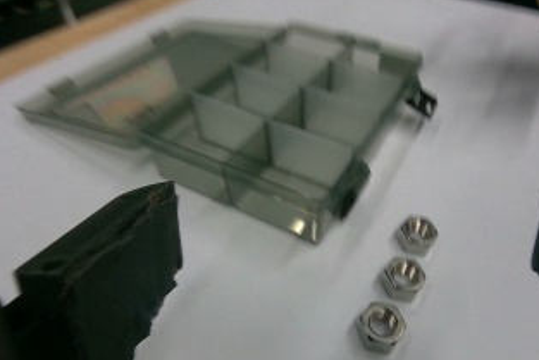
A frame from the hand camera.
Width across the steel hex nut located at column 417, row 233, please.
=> 0.024 m
